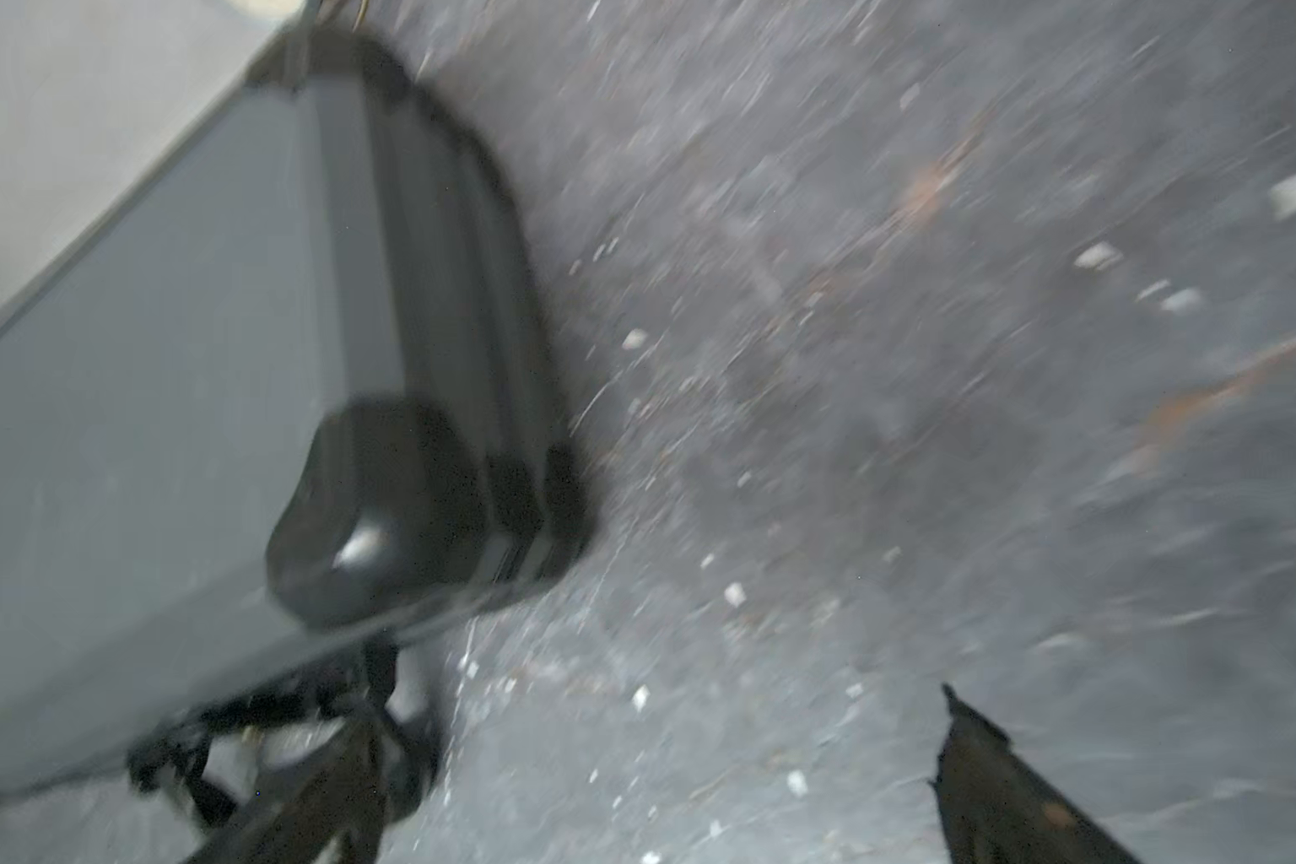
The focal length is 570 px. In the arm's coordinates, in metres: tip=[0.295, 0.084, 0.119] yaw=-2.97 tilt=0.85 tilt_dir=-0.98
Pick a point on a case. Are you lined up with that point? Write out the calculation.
Case: pixel (153, 348)
Spot straight below the gripper: (809, 675)
Error right in the picture ≈ -0.217 m
Error up in the picture ≈ 0.103 m
Picture right, in the arm's axes = (cos(yaw), sin(yaw)) = (cos(-2.97), sin(-2.97)) = (-0.985, -0.171)
Picture up, in the arm's axes = (-sin(yaw), cos(yaw)) = (0.171, -0.985)
Move = error right · picture right + error up · picture up = -0.217 · (-0.985, -0.171) + 0.103 · (0.171, -0.985) = (0.231, -0.064) m
Goal = tip + move = (0.295, 0.084) + (0.231, -0.064) = (0.526, 0.020) m
Length of the move = √(0.231² + (-0.064)²) = 0.240 m
Lined up (within 0.02 m)? 0.240 ≥ 0.02, so no
